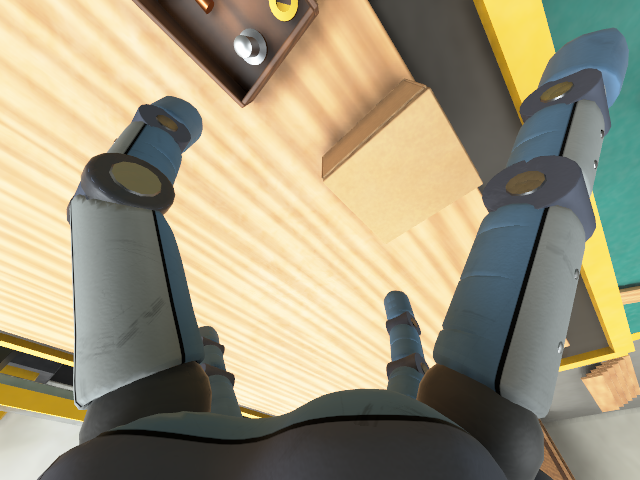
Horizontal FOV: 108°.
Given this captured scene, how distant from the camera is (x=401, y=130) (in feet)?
0.920

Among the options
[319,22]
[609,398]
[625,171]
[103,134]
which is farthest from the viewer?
[609,398]

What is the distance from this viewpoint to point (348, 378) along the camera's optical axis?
3.168 ft

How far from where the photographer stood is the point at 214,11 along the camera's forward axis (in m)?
0.286

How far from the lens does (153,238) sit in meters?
0.052

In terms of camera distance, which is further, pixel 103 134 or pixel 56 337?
pixel 56 337

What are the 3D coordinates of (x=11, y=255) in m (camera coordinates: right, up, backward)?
(-0.737, -0.037, -0.559)

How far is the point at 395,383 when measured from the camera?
0.358 feet

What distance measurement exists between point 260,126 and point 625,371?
4384mm

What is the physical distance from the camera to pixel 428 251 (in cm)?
52.8

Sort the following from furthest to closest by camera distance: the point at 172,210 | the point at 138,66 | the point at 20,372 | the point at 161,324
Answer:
the point at 20,372 → the point at 172,210 → the point at 138,66 → the point at 161,324

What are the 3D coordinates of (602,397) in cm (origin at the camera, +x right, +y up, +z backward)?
(338.6, -188.8, -280.3)

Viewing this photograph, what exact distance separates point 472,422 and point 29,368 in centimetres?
385.0

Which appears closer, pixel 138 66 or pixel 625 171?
pixel 138 66

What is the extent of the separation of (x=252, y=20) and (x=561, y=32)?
1.275 metres

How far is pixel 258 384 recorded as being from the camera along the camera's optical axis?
1.022m

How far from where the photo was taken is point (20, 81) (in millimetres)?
339

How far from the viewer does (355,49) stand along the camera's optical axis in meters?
0.310

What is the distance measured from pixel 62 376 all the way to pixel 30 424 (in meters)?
0.448

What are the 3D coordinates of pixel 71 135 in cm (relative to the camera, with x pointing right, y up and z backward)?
(-40.9, 17.2, -38.5)

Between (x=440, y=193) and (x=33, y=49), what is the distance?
0.590 m

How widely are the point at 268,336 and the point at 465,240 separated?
0.636 m
